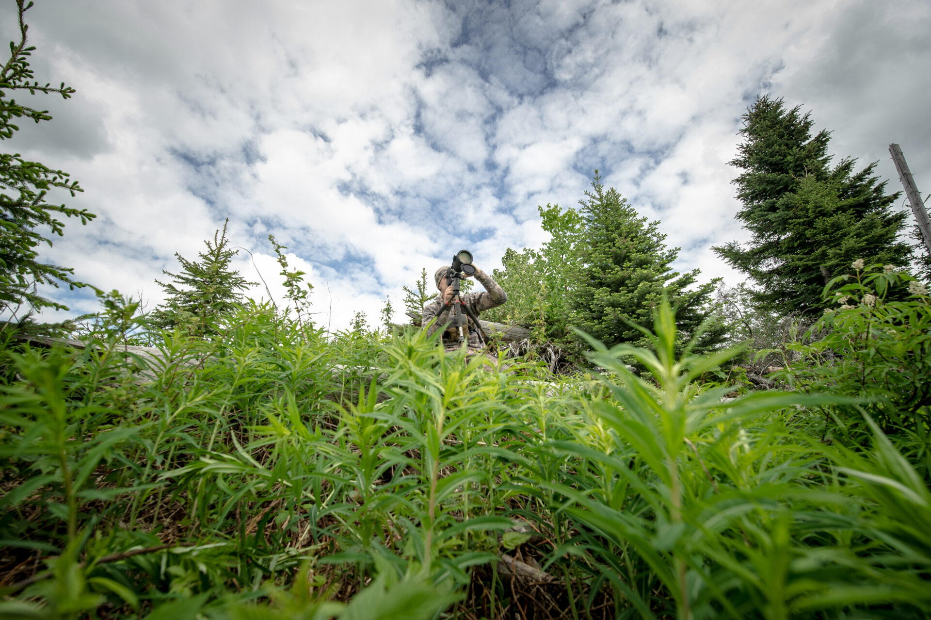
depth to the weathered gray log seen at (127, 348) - 258cm.
